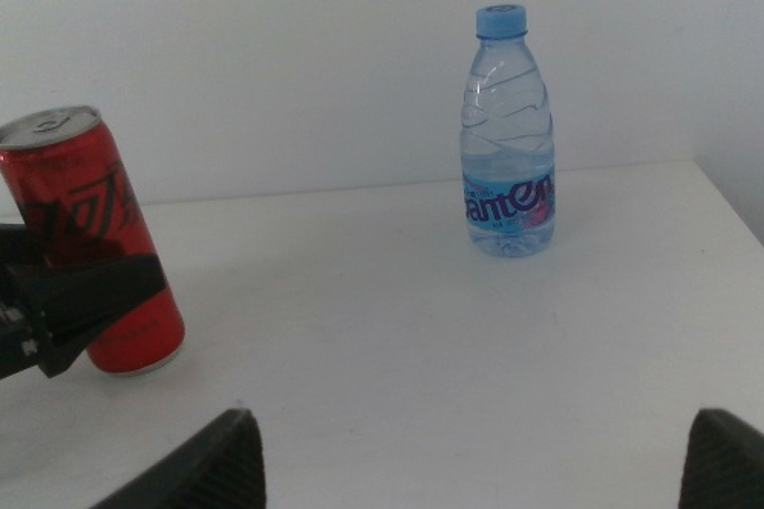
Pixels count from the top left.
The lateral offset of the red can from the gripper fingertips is 19.0 cm to the left.
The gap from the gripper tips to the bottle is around 35.3 cm.
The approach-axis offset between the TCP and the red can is 23.3 cm.
